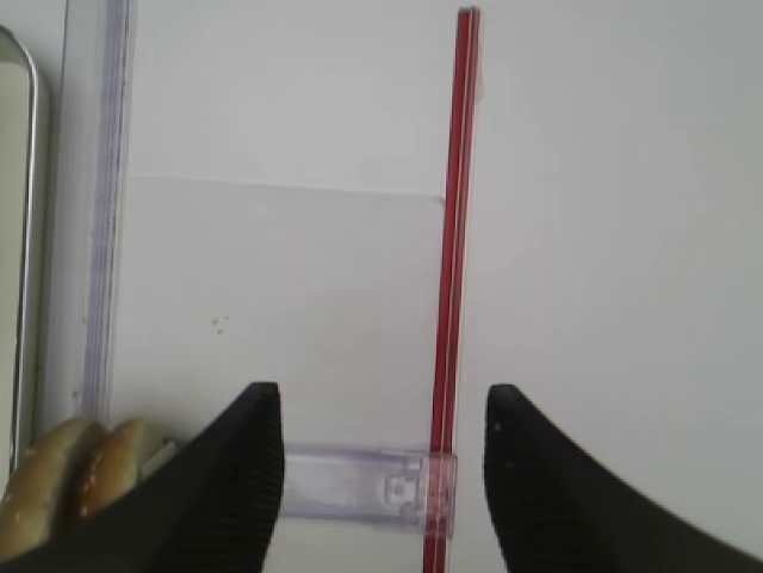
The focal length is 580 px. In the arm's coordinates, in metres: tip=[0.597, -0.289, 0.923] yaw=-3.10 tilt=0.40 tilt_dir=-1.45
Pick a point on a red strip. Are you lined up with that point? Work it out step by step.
Red strip: pixel (467, 32)
Where the gripper would land: (391, 345)
Offset right in the image: about 0.034 m
Offset up in the image: about 0.148 m
Image right, in the arm's axes = (cos(yaw), sin(yaw)) = (cos(-3.10), sin(-3.10)) = (-0.999, -0.042)
Image up, in the arm's axes = (-sin(yaw), cos(yaw)) = (0.042, -0.999)
Move = offset right * image right + offset up * image up = 0.034 * (-0.999, -0.042) + 0.148 * (0.042, -0.999) = (-0.028, -0.149) m
New position = tip + move = (0.597, -0.289) + (-0.028, -0.149) = (0.569, -0.438) m
Length of the move = sqrt((-0.028)^2 + (-0.149)^2) = 0.152 m
Lined up (within 0.02 m)? 0.152 >= 0.02, so no
